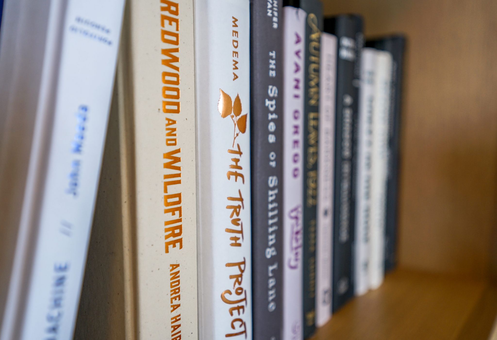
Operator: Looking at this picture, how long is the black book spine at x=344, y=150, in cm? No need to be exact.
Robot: Around 22 cm, longest side.
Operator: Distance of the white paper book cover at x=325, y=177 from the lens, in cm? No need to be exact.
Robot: Roughly 35 cm from the viewpoint.
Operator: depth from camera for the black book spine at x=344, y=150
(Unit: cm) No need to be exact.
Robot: 36 cm.
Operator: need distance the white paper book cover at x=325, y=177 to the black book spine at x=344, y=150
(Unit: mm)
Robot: I get 30 mm.
